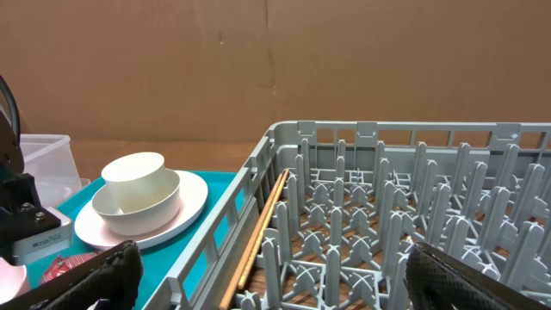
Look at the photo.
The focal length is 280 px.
Q: Compute the depth of the point at (x=108, y=138) in camera coordinates.
(A) 78.1 inches (B) 48.4 inches (C) 126.2 inches (D) 30.0 inches
A: D
Q: Say how much deeper the point at (x=267, y=173) sits than the wooden chopstick at (x=257, y=232).
(A) 3.2 inches (B) 4.8 inches
A: A
Q: Estimate the true distance between the wooden chopstick at (x=257, y=232) and the point at (x=108, y=138).
(A) 24.5 inches (B) 13.6 inches
A: A
